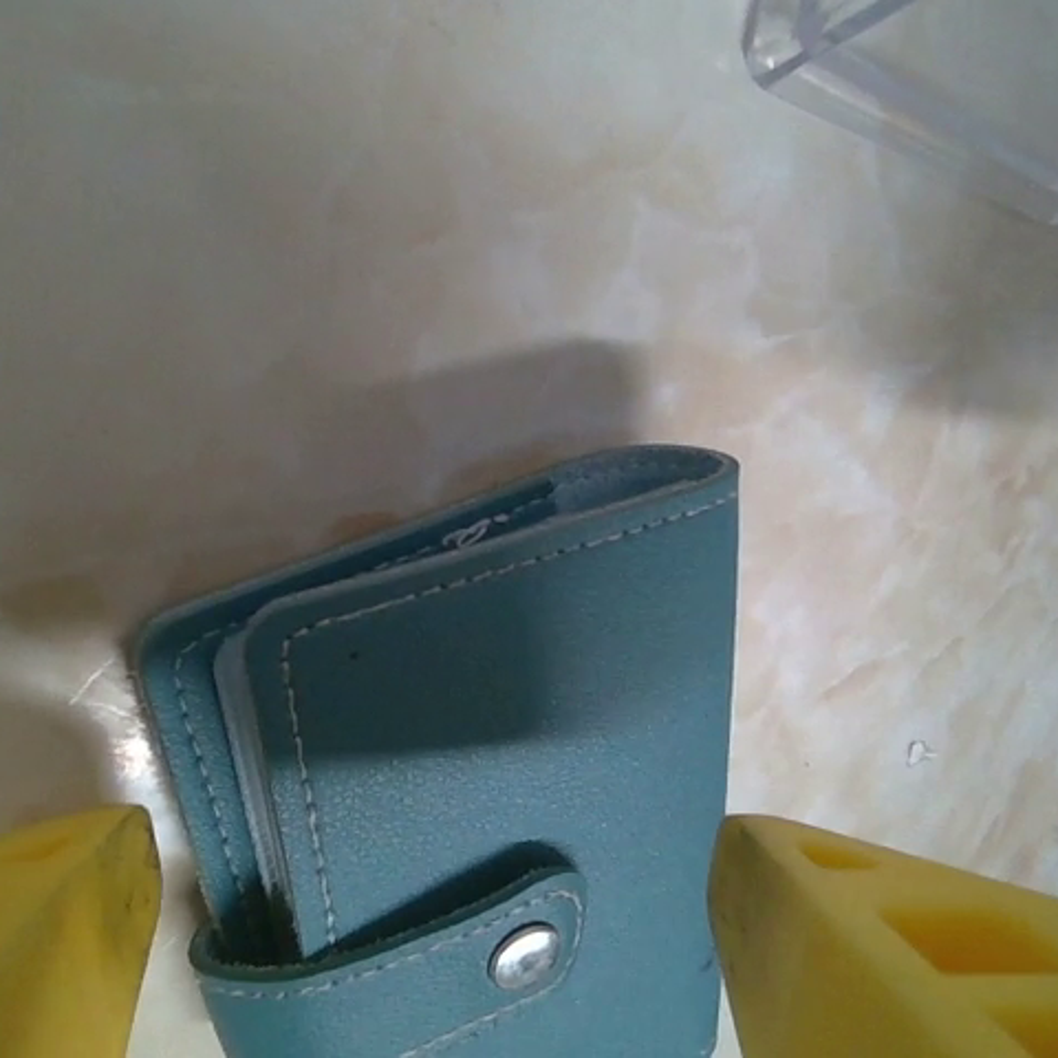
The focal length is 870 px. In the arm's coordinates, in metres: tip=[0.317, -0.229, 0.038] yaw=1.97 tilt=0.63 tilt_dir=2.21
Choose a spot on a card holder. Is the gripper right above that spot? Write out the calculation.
Card holder: at (446, 732)
Where the gripper would land: (422, 840)
Error right in the picture ~ 0.003 m
Error up in the picture ~ 0.013 m
Picture right, in the arm's axes = (cos(yaw), sin(yaw)) = (cos(1.97), sin(1.97)) = (-0.389, 0.921)
Picture up, in the arm's axes = (-sin(yaw), cos(yaw)) = (-0.921, -0.389)
Move = error right * picture right + error up * picture up = 0.003 * (-0.389, 0.921) + 0.013 * (-0.921, -0.389) = (-0.013, -0.002) m
Goal = tip + move = (0.317, -0.229) + (-0.013, -0.002) = (0.304, -0.231) m
Distance to move = sqrt((-0.013)**2 + (-0.002)**2) = 0.013 m
Lined up (within 0.02 m)? 0.013 < 0.02, so yes
